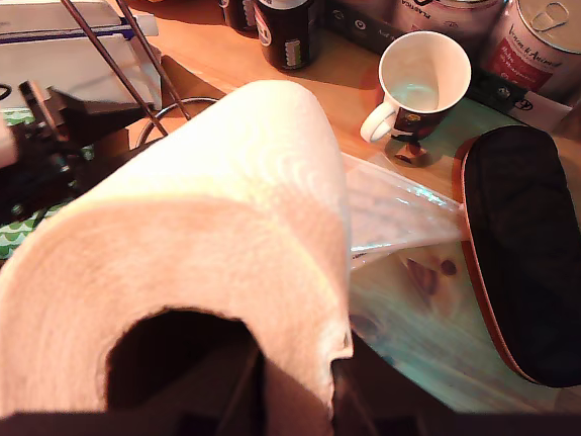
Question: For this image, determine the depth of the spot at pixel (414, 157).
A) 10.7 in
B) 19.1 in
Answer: B) 19.1 in

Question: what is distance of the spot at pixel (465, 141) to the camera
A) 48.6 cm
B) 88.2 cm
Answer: A) 48.6 cm

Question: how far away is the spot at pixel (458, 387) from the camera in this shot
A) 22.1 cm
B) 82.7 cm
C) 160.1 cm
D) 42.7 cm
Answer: D) 42.7 cm

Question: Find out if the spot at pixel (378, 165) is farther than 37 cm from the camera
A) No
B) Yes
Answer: B) Yes

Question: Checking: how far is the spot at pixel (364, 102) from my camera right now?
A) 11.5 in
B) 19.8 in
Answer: B) 19.8 in

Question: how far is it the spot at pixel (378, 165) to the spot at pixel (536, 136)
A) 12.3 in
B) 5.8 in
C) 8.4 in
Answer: B) 5.8 in

